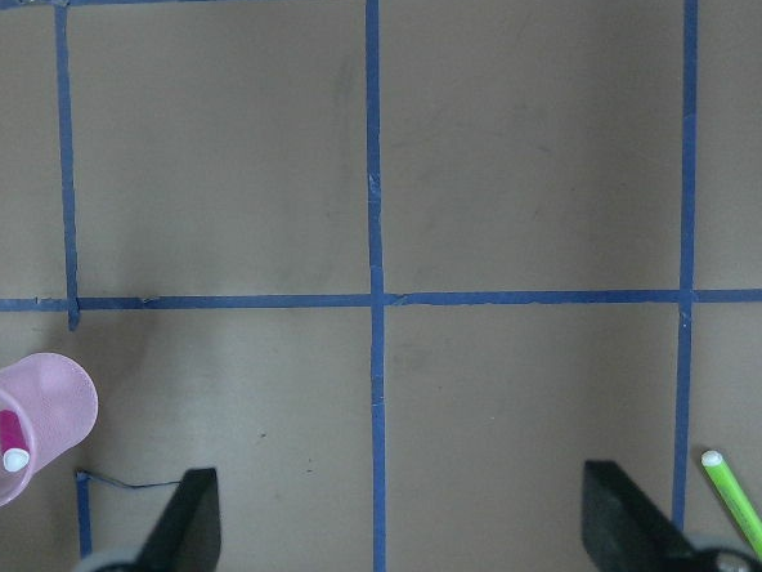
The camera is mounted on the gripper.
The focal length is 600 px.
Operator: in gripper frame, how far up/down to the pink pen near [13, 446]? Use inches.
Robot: down by 3.7
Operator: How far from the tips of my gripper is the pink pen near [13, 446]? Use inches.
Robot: 13.8
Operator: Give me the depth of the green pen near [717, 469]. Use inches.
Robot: 18.0
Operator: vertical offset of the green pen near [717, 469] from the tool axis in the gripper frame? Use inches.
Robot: down by 5.2
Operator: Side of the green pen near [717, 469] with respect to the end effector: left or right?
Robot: right
